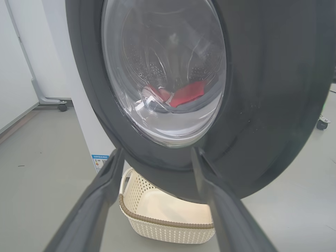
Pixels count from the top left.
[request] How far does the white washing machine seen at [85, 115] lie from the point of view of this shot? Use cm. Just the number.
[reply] 51.9
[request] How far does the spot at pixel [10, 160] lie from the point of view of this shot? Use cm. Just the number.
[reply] 76.7
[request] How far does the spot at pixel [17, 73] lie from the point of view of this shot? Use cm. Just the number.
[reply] 95.5
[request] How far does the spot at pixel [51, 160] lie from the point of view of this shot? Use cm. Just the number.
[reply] 77.9
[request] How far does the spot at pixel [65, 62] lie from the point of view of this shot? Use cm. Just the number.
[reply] 42.9
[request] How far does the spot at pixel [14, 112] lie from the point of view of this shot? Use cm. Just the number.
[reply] 95.9
